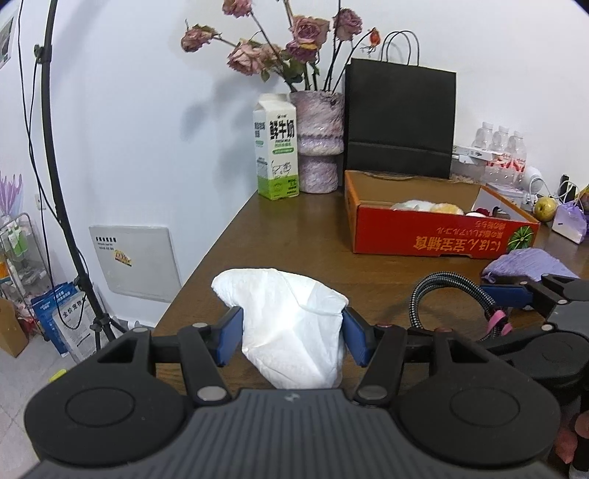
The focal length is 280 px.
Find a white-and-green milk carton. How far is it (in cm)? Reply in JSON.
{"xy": [276, 147], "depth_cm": 56.1}
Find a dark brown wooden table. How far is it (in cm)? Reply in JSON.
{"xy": [295, 236], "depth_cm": 44.4}
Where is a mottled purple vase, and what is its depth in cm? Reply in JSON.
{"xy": [318, 142], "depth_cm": 58.1}
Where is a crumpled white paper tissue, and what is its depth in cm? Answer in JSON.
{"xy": [291, 324], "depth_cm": 14.1}
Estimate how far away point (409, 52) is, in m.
0.547
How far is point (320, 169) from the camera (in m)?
0.625
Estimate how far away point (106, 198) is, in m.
0.861
